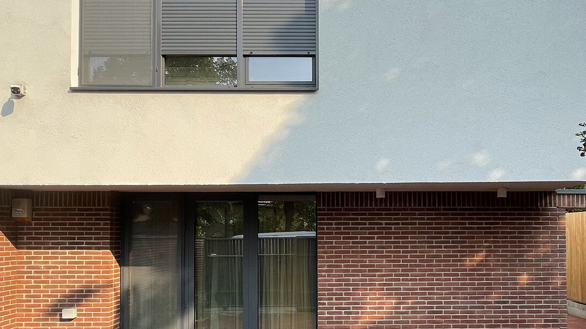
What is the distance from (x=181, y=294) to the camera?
7.70 meters

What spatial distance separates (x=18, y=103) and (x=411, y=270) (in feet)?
15.9

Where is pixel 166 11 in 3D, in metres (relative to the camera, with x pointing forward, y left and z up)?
(6.40, 1.37, 1.67)

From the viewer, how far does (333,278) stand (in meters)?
7.34

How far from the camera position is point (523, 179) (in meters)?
5.72

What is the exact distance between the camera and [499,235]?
7.23 m

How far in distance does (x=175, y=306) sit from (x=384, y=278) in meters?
2.70

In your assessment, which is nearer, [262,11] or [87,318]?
[262,11]

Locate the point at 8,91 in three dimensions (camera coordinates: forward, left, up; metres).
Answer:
(6.25, 2.93, 0.76)

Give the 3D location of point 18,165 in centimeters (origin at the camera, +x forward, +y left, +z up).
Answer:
(625, 281, 0)

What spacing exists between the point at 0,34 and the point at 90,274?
302 centimetres

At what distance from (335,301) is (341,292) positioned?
0.13 meters

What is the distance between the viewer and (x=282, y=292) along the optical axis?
7678 mm

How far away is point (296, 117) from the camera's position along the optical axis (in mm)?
5969

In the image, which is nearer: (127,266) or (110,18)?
(110,18)

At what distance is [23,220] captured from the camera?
7.27m

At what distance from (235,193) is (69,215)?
2.03 meters

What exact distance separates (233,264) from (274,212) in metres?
0.85

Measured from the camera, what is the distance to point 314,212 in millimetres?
7633

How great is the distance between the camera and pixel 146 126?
612 centimetres

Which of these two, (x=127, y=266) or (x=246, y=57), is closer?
(x=246, y=57)
